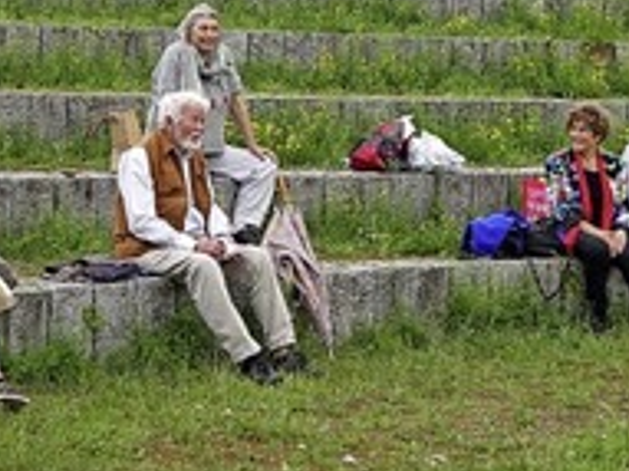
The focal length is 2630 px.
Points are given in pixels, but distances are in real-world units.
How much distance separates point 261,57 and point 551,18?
121 inches

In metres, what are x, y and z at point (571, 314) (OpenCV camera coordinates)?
(1.28, 0.39, 13.05)

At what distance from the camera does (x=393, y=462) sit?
30.3 ft

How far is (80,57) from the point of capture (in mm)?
15483

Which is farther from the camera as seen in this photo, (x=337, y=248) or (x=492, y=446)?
(x=337, y=248)

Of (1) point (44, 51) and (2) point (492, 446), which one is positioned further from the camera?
(1) point (44, 51)

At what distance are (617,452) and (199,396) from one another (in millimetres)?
1786

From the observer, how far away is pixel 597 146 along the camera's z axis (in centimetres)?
1331

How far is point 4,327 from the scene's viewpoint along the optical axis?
34.5 feet

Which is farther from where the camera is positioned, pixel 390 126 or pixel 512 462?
pixel 390 126

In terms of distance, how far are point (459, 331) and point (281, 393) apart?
2.04m

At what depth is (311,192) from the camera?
13.6m

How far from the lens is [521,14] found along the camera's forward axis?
61.4ft

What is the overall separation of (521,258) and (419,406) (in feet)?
8.90

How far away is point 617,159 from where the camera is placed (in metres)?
13.4

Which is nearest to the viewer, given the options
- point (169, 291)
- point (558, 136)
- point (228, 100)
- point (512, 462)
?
point (512, 462)

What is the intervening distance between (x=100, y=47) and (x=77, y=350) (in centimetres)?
521

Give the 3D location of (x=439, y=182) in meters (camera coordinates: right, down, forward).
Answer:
(0.67, -0.28, 14.15)

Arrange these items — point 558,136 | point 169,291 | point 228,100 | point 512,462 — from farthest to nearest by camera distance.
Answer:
point 558,136 > point 228,100 > point 169,291 > point 512,462

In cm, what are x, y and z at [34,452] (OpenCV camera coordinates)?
(-94, 73, 886)

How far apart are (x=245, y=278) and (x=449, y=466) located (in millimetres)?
2455

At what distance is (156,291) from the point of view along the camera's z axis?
11227 millimetres

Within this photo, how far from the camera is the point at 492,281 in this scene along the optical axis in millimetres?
12743
